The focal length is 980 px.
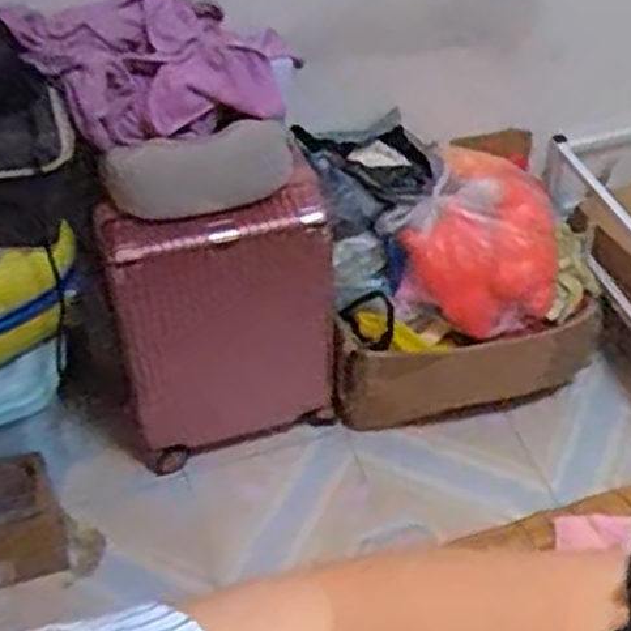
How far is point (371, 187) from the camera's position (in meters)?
1.51

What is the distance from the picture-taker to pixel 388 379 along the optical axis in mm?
1627

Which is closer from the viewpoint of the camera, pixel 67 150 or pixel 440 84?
pixel 67 150

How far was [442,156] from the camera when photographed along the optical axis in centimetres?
165.5

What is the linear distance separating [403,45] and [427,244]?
0.32 m

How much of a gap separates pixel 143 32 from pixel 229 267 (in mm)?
339

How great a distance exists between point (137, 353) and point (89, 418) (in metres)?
0.14

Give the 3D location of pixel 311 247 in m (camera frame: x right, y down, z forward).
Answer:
(-0.005, -0.097, 1.396)

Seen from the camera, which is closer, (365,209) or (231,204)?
(231,204)

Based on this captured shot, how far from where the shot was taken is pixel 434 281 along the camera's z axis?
156.9 centimetres

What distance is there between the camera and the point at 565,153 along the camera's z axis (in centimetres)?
181.2

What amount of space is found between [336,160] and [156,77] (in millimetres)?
351

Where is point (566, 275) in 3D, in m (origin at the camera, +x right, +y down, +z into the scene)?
(0.437, -0.070, 1.685)

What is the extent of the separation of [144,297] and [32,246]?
0.533 ft

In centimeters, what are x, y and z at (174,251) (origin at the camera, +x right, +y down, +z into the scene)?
(-18.5, -8.5, 131.0)

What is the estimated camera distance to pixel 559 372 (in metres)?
1.69

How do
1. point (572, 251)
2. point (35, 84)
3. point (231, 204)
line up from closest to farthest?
point (35, 84)
point (231, 204)
point (572, 251)

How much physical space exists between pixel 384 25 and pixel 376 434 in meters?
0.70

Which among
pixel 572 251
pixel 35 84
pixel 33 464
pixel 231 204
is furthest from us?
pixel 572 251

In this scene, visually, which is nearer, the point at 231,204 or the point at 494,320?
the point at 231,204

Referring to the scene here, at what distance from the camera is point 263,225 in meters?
1.34

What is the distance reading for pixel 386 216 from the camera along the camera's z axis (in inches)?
59.98

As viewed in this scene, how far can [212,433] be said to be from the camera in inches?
63.70
